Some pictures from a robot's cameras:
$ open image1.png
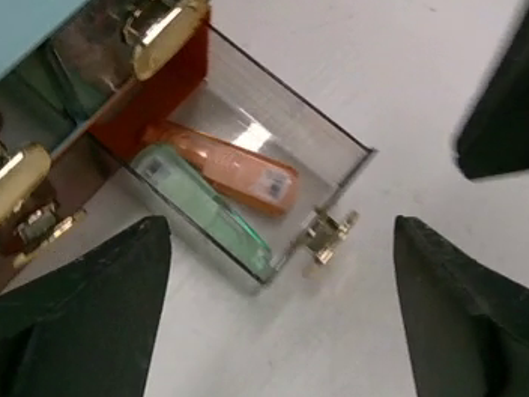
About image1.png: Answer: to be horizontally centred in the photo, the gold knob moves right.
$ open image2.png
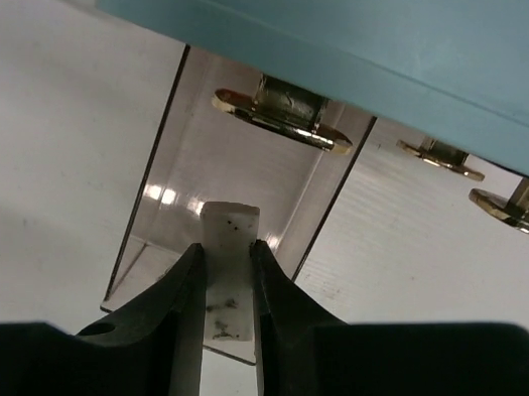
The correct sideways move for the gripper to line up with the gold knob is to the right.
